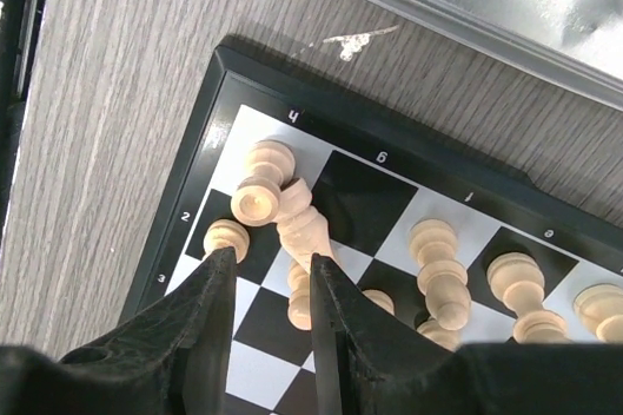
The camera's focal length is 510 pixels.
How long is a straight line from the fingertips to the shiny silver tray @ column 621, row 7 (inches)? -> 5.0 in.
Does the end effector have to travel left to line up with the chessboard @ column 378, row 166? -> Nope.
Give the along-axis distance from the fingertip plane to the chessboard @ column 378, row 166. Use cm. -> 3.3 cm.
